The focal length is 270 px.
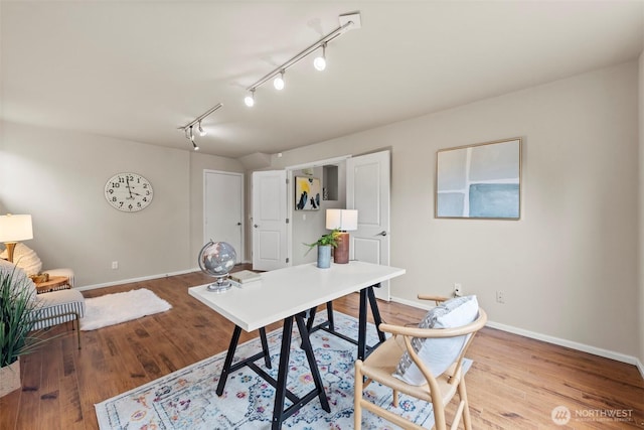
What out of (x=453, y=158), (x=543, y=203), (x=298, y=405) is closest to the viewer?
(x=298, y=405)

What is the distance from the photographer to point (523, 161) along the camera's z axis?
2.51m

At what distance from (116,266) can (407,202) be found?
15.0ft

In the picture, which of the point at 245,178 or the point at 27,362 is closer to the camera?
the point at 27,362

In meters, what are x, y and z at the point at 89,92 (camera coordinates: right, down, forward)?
(-2.22, -1.17, 2.54)

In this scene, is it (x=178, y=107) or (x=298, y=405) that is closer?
(x=298, y=405)

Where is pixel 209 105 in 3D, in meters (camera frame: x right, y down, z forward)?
(-1.22, -1.19, 2.88)

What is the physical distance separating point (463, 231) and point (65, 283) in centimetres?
439

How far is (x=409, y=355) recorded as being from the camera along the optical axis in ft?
3.91

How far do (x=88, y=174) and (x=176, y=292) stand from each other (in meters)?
2.21

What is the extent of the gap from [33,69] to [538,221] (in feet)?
14.7

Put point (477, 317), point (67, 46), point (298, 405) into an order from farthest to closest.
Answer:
point (67, 46), point (298, 405), point (477, 317)

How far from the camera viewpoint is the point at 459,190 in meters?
2.88

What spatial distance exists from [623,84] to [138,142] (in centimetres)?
590

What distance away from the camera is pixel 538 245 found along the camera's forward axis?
96.9 inches

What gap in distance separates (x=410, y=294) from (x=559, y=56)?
266 cm

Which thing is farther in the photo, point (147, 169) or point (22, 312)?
point (147, 169)

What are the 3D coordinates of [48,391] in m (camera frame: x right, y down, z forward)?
(-1.85, 1.19, 1.80)

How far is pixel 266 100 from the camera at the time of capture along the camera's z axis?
2.78 meters

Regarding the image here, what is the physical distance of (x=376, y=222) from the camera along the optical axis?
11.7 feet

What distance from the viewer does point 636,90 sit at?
6.68ft

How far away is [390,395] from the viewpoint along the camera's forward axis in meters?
1.76

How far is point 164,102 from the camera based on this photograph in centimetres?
279
